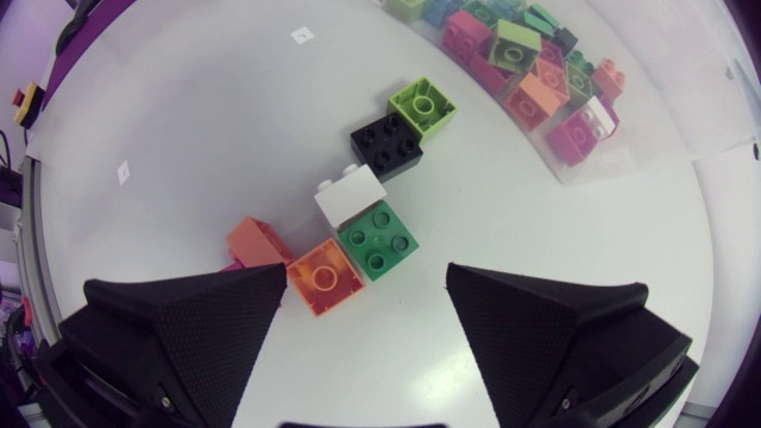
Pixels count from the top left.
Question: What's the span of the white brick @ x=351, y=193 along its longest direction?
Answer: It's 3.2cm long.

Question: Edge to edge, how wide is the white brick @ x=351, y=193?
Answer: Looks like 1.9cm.

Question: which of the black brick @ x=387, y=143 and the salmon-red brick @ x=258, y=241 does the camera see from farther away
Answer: The black brick.

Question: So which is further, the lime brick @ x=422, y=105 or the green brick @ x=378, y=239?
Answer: the lime brick

